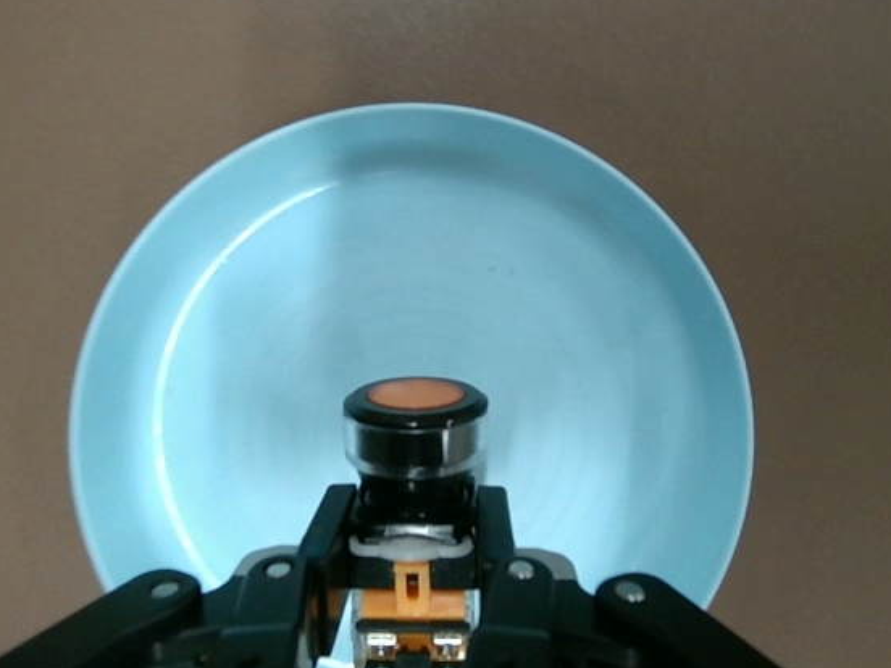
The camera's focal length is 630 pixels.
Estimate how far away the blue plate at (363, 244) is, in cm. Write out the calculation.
Physical size ≈ 17.9 cm
Edges: (86, 341), (741, 359)
Size in pixels = √((741 − 86)² + (359 − 341)²) = 655 px
Distance = focal length × physical size / size in pixels = 630 × 17.9 / 655 = 17.2 cm
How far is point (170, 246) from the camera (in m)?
0.171
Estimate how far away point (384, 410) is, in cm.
14.2
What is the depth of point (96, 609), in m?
0.104
